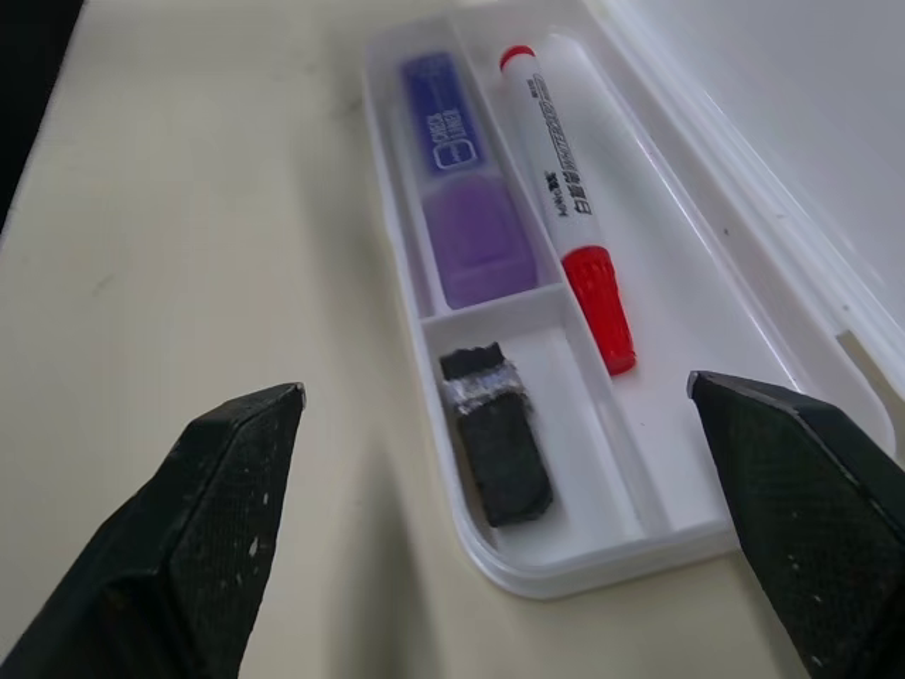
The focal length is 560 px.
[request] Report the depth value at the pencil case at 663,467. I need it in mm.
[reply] 126 millimetres
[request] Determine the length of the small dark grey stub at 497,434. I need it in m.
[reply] 0.045 metres
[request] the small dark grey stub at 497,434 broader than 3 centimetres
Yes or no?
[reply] no
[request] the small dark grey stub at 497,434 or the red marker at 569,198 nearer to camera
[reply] the small dark grey stub
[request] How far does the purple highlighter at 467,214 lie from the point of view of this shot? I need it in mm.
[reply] 162 millimetres
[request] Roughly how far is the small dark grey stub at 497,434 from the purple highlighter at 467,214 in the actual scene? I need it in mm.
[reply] 67 millimetres
